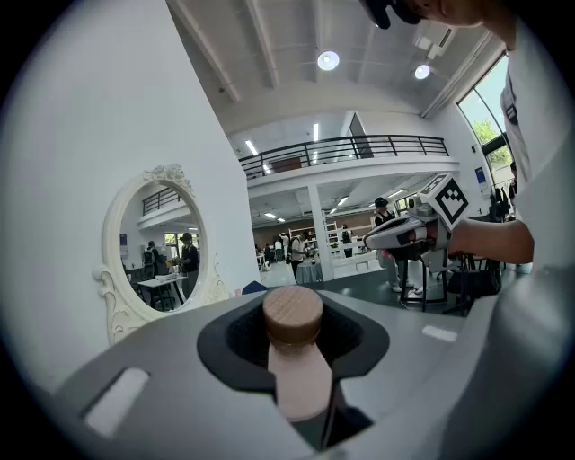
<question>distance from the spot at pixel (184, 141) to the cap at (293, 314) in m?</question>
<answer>0.93</answer>
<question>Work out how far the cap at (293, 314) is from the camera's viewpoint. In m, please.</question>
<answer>0.08</answer>
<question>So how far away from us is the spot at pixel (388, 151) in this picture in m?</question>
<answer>3.14</answer>
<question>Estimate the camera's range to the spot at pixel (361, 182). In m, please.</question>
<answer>3.49</answer>
